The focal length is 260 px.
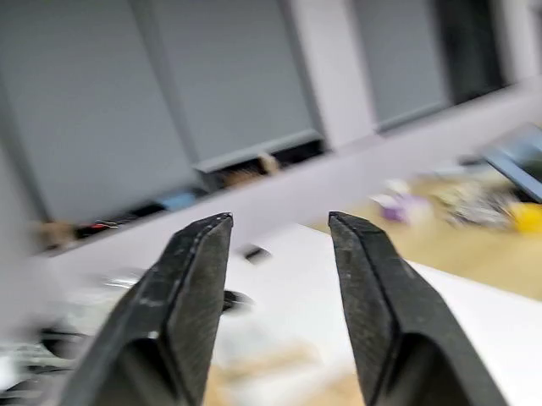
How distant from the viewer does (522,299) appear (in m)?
0.393

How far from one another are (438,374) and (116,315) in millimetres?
67

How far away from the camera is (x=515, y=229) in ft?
1.966

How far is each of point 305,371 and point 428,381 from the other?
1.328 feet

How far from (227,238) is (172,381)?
0.147 ft

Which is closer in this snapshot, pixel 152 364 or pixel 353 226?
pixel 152 364

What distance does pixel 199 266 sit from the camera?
0.223 ft

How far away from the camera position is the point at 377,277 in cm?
6.1

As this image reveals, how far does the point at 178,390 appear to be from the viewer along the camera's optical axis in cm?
6.2

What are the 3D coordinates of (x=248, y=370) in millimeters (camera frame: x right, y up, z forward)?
(-47, -264, 423)

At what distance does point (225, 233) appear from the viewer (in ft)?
0.294

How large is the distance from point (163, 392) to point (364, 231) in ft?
0.218

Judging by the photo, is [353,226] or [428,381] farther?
[353,226]

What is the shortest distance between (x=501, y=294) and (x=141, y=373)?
1.787 ft

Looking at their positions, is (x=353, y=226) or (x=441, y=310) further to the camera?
(x=353, y=226)

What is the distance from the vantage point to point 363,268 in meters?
0.067

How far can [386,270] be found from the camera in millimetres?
63

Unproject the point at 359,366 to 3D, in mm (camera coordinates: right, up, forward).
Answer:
(23, -44, 72)

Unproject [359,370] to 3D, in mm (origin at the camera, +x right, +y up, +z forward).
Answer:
(23, -45, 73)

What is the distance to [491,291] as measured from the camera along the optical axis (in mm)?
431
